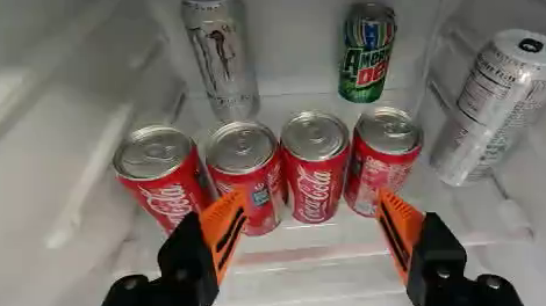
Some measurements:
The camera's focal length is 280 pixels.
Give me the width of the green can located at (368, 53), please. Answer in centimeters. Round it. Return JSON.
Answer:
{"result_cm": 6}
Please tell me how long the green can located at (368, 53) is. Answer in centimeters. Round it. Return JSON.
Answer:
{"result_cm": 13}
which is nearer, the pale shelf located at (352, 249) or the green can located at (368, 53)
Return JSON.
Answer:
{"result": "pale shelf"}
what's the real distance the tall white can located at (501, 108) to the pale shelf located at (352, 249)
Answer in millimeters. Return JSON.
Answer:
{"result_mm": 180}
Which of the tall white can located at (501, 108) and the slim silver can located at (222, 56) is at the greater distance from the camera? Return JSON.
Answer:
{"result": "slim silver can"}
